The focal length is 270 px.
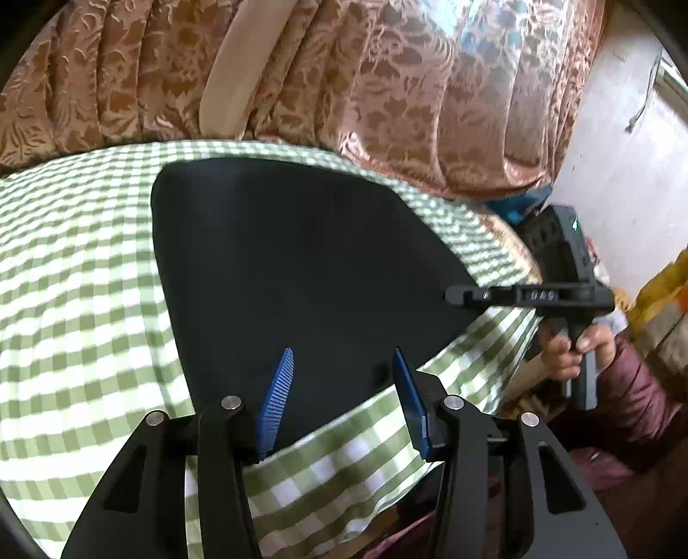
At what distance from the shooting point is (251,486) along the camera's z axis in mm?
113

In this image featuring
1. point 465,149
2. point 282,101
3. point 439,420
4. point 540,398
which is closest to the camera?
point 439,420

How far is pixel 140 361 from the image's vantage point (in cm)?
13.1

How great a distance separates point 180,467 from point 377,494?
14.0 centimetres

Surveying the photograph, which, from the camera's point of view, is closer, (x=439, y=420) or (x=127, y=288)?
(x=439, y=420)

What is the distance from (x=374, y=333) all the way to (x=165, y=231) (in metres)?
0.213

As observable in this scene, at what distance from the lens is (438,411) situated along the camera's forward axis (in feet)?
0.241

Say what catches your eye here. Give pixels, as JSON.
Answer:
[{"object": "green-checked cloth", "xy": [78, 275]}]

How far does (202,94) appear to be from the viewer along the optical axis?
0.313 metres

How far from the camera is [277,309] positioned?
19.9cm

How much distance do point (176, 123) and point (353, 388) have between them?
0.510 meters

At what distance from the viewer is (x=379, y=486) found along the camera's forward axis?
0.141 metres

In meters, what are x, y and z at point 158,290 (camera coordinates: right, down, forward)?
(-0.148, 0.002, 0.174)

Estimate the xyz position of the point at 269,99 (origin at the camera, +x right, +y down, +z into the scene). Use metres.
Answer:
(-0.141, -0.354, 0.395)

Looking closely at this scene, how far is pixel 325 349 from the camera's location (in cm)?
19.5

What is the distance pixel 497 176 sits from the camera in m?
0.565

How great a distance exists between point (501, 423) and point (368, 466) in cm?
11.6

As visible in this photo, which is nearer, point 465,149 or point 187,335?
point 187,335
